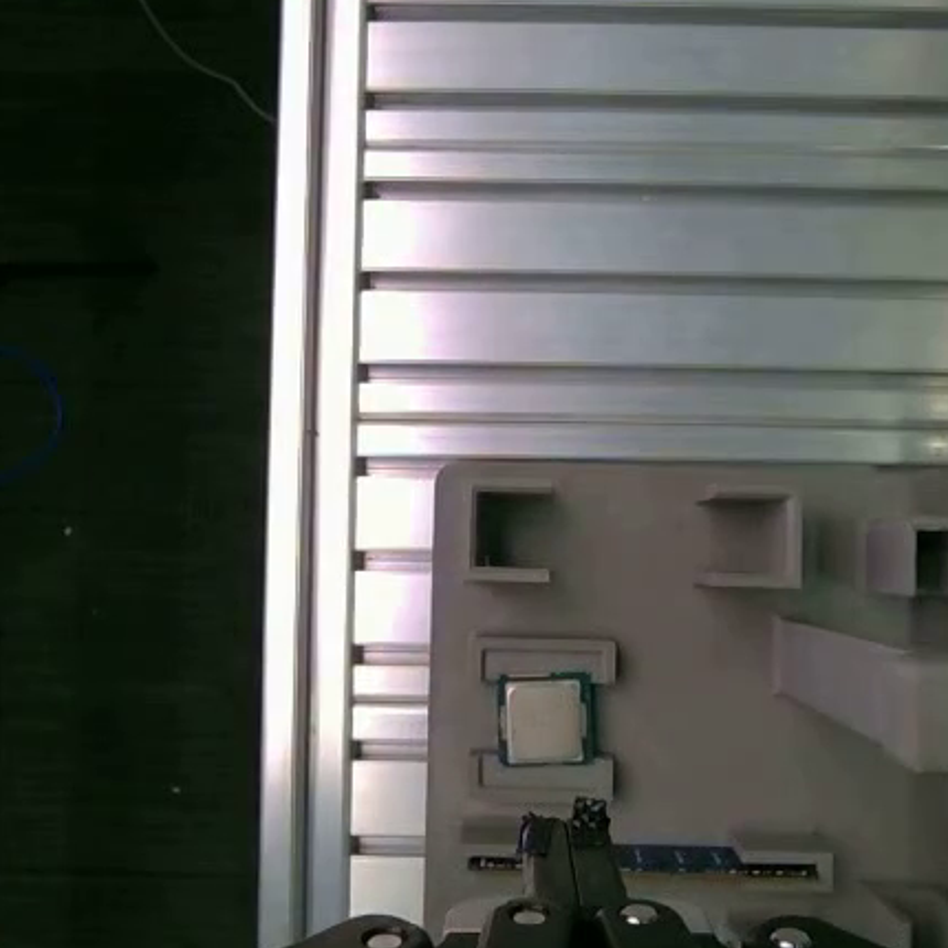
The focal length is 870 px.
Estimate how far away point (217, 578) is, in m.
1.222
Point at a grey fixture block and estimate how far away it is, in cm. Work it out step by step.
Location: (935, 711)
Edges: (880, 746), (900, 651)
Size in the image = √((900 - 880)² + (746 - 651)²) = 97 px
Actual size ≈ 2.7 cm
Distance = focal length · actual size / size in the image = 870 · 2.7 / 97 = 24.2 cm
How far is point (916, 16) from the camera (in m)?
0.379
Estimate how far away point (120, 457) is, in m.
1.230
